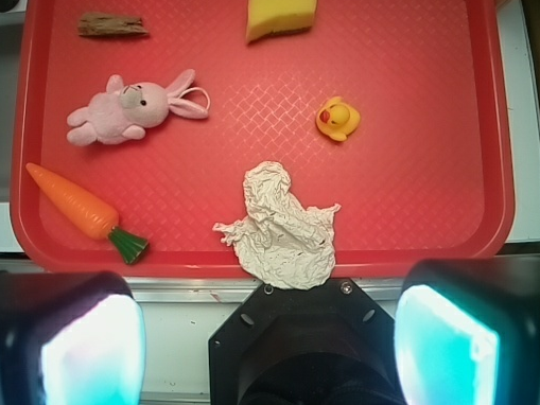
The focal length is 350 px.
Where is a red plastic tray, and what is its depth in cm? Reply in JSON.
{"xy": [477, 99], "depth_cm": 30.5}
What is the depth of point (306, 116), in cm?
30.6
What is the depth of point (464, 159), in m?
0.301
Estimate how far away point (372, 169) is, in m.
0.301
